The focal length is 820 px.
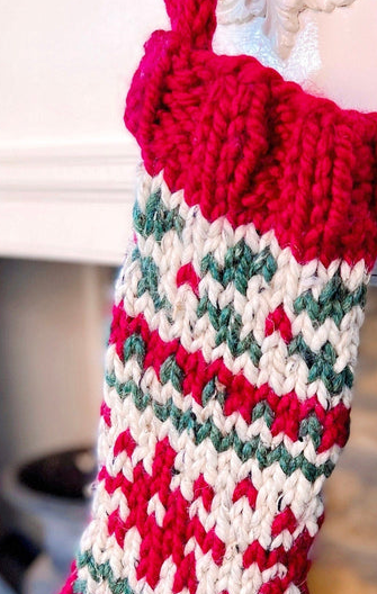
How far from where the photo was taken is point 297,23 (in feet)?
1.67

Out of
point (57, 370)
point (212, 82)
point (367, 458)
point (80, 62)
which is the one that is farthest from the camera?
point (57, 370)

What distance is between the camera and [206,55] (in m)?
0.50

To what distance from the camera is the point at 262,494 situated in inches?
19.4

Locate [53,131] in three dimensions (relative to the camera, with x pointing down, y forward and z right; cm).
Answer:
(-14, 71, -11)

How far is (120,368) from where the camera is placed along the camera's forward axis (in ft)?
1.77

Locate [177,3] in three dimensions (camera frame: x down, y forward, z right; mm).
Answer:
(-174, 506, -6)

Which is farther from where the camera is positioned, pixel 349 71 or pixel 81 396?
pixel 81 396

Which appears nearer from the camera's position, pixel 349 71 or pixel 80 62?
pixel 349 71

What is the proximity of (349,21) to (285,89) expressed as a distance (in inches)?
2.2

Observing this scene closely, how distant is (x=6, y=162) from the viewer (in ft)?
2.50

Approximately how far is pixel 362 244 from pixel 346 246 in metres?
0.01

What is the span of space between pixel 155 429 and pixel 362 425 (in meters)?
0.50

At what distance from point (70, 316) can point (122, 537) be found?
2.81ft

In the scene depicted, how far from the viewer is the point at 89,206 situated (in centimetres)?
71

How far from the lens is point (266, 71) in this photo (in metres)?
0.48

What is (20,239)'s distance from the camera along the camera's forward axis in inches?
31.2

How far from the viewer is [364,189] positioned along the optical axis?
1.51ft

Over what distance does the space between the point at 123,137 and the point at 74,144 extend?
57 mm

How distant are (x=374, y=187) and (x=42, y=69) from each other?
357 millimetres

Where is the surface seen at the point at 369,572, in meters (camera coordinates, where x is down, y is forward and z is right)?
(0.34, 0.99, 0.23)

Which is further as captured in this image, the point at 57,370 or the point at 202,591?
the point at 57,370

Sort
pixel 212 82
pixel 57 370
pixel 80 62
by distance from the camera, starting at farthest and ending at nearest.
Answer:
1. pixel 57 370
2. pixel 80 62
3. pixel 212 82
